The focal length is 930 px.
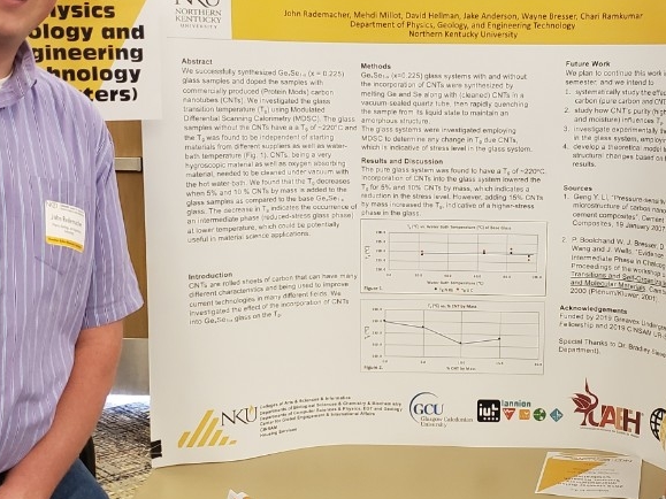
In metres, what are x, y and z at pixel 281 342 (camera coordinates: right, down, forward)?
(-0.10, 0.18, 1.80)

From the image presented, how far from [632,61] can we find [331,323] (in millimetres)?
749

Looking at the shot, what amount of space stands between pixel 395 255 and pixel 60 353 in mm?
651

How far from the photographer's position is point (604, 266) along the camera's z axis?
1.72 meters

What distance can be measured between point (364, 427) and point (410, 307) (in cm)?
26

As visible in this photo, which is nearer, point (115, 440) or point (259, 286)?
point (259, 286)

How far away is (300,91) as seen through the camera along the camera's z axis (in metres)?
1.78

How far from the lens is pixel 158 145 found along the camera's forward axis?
1752 millimetres

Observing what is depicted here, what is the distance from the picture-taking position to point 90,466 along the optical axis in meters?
1.87

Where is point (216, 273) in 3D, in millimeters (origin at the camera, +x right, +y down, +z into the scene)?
(-212, 45, 1767)

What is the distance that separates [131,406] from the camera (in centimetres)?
421

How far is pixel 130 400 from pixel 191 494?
269cm

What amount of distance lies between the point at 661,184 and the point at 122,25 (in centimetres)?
102

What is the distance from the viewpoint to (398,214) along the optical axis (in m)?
1.78

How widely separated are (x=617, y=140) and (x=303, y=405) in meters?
0.78

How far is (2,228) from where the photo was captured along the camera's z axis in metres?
1.31

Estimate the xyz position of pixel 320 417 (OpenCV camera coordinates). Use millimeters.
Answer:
(-22, 331, 1833)

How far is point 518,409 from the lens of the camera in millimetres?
1780

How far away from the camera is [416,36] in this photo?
175 cm

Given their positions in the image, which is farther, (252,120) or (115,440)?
(115,440)
